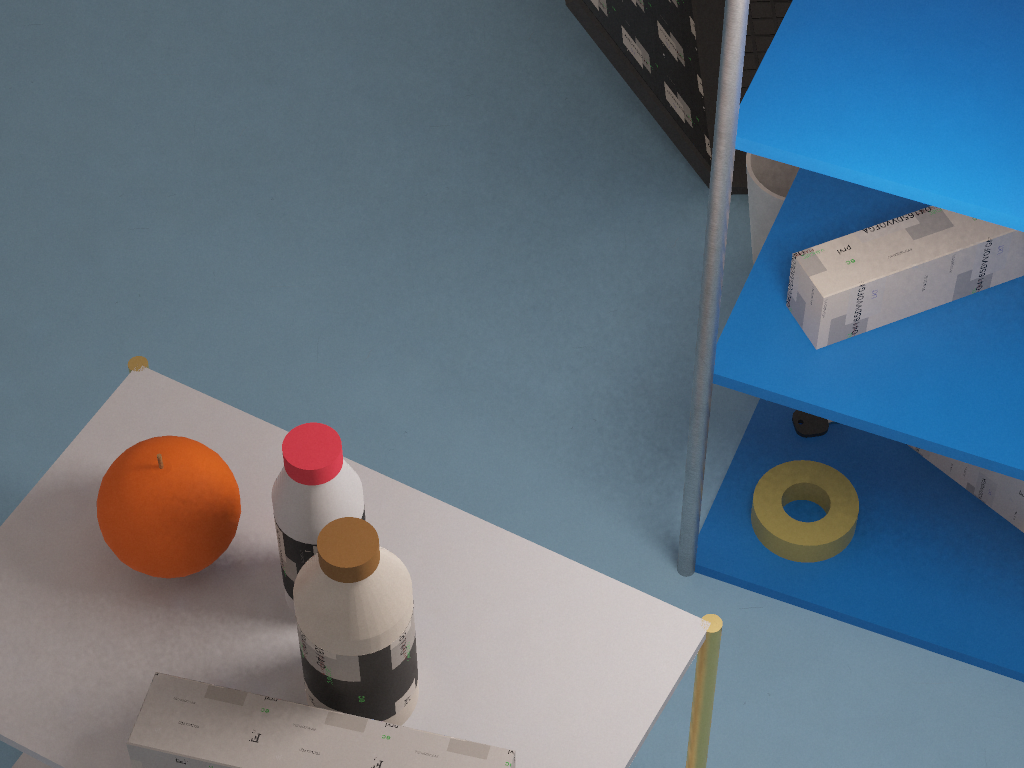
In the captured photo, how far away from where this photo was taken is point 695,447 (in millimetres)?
1453

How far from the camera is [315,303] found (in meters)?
1.71

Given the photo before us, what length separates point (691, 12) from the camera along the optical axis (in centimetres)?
186.4

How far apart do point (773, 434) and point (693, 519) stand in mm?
137

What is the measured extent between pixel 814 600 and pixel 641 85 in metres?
0.39

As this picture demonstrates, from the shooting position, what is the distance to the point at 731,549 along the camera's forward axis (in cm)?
156.2

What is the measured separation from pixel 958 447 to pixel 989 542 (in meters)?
0.21

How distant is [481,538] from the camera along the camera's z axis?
132.9 cm

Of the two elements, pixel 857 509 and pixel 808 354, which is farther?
pixel 857 509

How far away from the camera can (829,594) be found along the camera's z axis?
154.0 centimetres

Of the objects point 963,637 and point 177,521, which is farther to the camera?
point 963,637

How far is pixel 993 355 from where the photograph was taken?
141.1cm

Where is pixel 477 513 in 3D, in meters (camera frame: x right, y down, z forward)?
(-0.023, 0.086, 1.593)

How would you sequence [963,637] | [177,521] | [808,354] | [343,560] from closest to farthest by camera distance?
[343,560]
[177,521]
[808,354]
[963,637]

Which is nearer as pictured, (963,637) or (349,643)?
(349,643)

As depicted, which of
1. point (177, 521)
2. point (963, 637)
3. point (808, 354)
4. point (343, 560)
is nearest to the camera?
point (343, 560)

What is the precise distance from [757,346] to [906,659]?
24.5cm

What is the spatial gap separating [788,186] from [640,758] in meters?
0.46

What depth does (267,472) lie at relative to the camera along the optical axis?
1359 millimetres

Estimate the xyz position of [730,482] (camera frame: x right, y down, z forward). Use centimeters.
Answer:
(14.5, 6.5, 159.6)

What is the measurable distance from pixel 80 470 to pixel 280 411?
0.30 meters

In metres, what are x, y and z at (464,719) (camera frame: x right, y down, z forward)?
(-0.025, 0.175, 1.257)

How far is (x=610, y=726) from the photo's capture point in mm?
1254
